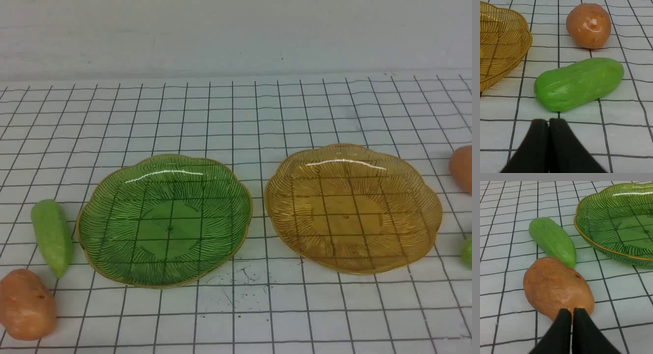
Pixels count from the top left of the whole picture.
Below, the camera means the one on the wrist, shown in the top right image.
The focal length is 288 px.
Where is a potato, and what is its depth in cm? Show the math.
Location: (588, 25)
Opposite edges: (587, 48), (589, 3)
Apparent size = sqrt((589 - 587)^2 + (48 - 3)^2) = 45 px
Actual size: about 6.8 cm
Distance from the camera = focal length * actual size / apparent size = 288 * 6.8 / 45 = 43.5 cm
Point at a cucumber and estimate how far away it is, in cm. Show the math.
Location: (579, 83)
Opposite edges: (573, 63), (585, 103)
Apparent size = sqrt((585 - 573)^2 + (103 - 63)^2) = 42 px
Actual size: about 5.1 cm
Distance from the camera = focal length * actual size / apparent size = 288 * 5.1 / 42 = 35.0 cm
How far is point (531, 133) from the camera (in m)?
0.101
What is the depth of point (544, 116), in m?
0.325
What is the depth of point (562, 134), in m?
0.100
